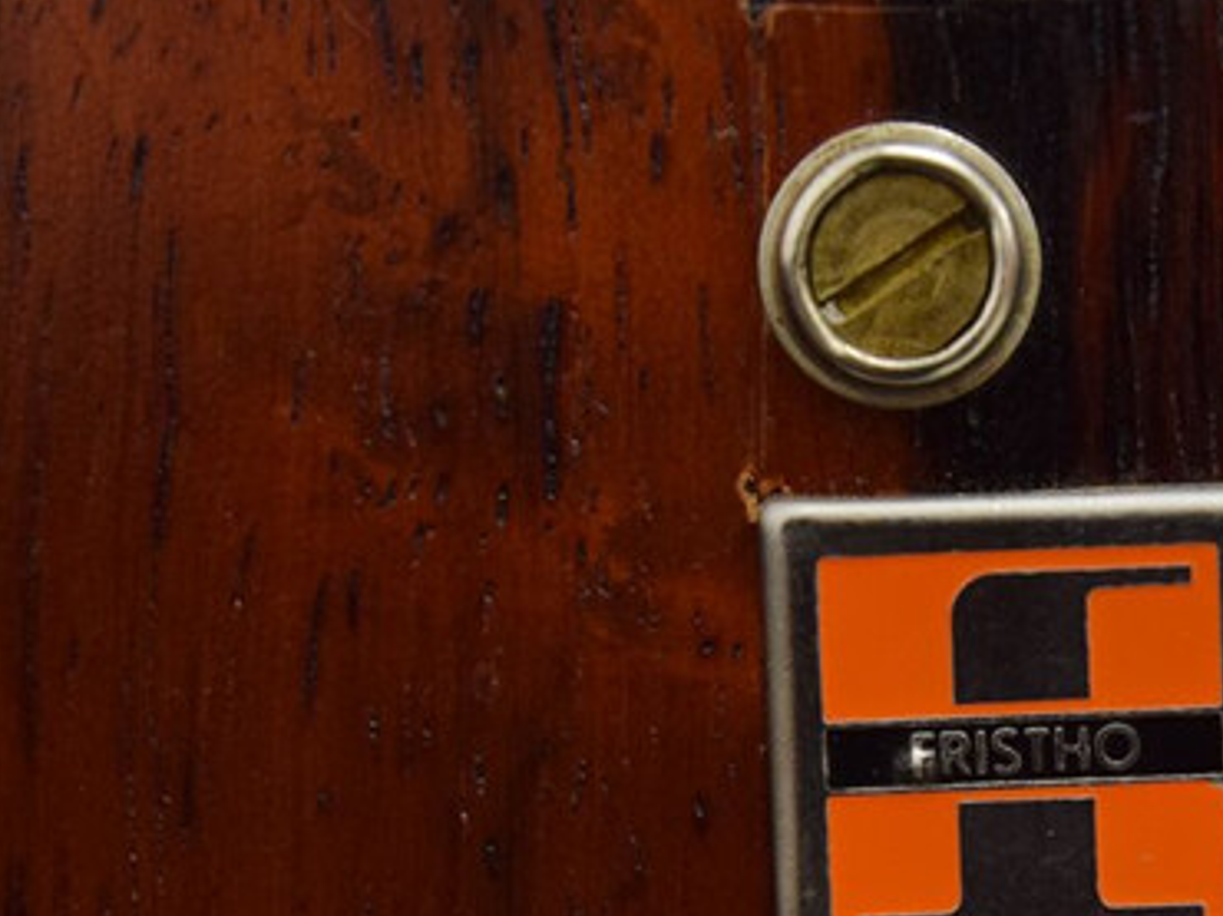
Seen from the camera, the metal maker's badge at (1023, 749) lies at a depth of 14 centimeters.
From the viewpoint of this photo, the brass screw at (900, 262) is 14 centimeters away.
